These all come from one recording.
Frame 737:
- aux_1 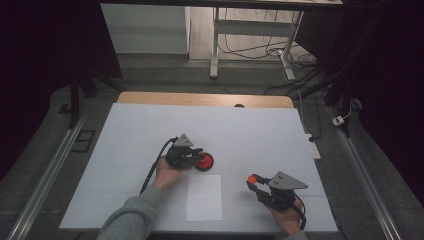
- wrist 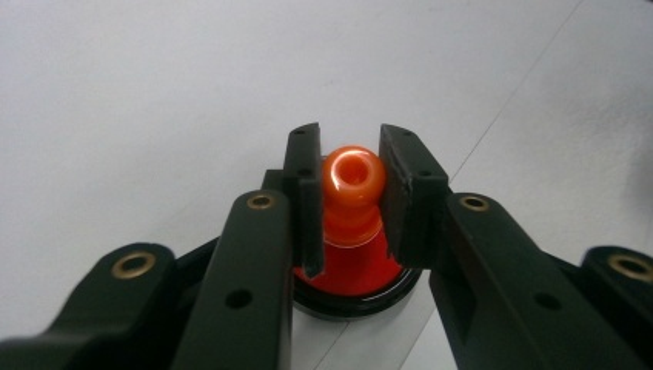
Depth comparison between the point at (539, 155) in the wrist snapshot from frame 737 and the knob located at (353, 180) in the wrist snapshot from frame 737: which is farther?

The point at (539, 155) in the wrist snapshot from frame 737

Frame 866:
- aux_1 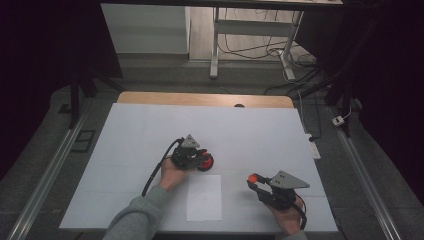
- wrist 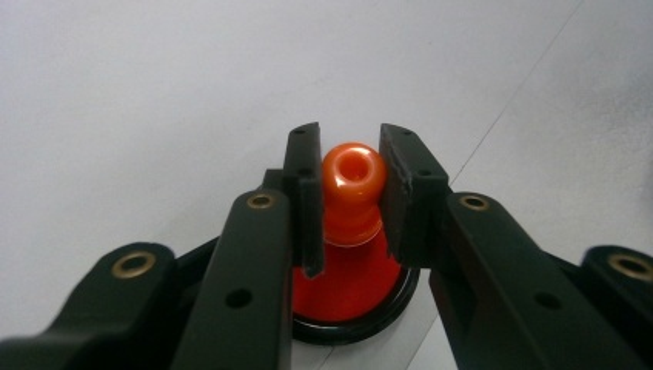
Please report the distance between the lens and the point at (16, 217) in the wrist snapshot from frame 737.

126 mm

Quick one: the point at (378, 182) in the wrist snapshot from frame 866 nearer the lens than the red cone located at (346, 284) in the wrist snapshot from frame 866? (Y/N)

Y

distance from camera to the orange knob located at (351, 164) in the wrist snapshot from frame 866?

95 mm

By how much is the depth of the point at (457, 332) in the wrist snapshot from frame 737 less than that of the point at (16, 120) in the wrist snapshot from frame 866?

78 mm

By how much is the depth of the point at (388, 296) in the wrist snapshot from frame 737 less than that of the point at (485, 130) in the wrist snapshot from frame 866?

57 mm

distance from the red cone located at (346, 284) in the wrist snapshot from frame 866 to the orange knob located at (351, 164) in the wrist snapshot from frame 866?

44 mm

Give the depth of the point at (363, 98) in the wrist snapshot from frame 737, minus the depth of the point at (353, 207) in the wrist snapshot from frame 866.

96 mm

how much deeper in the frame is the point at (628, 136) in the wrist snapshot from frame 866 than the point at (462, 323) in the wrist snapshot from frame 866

123 mm

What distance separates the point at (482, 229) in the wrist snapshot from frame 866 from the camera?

63 mm

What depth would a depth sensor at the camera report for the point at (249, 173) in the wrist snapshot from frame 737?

152 mm

